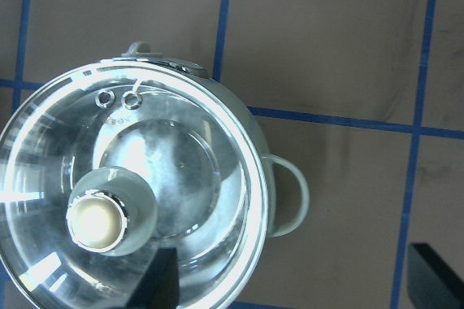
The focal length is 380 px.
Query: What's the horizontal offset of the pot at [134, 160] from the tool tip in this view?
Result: left 14.0 centimetres
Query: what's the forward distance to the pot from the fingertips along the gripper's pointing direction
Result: roughly 21.7 centimetres
